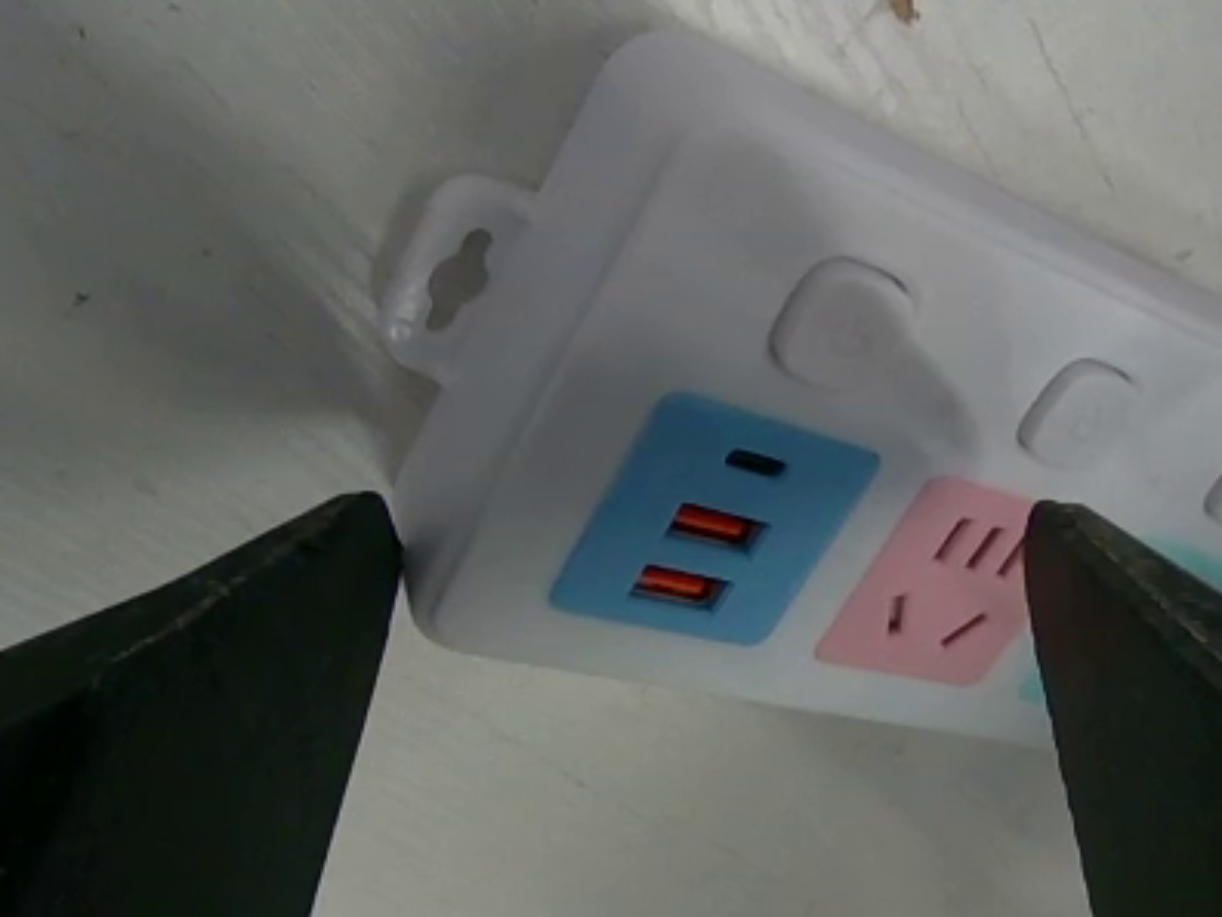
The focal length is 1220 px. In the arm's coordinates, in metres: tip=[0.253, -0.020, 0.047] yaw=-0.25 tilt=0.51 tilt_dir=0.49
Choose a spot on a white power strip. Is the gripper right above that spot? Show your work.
White power strip: at (766, 378)
Where the gripper would land: (698, 516)
Error right in the image ≈ 0.009 m
Error up in the image ≈ 0.019 m
Image right, in the arm's axes = (cos(yaw), sin(yaw)) = (cos(-0.25), sin(-0.25)) = (0.969, -0.247)
Image up, in the arm's axes = (-sin(yaw), cos(yaw)) = (0.247, 0.969)
Move = error right × image right + error up × image up = 0.009 × (0.969, -0.247) + 0.019 × (0.247, 0.969) = (0.013, 0.016) m
New position = tip + move = (0.253, -0.020) + (0.013, 0.016) = (0.266, -0.004) m
Length of the move = √(0.013² + 0.016²) = 0.021 m
Lined up (within 0.02 m)? 0.021 ≥ 0.02, so no
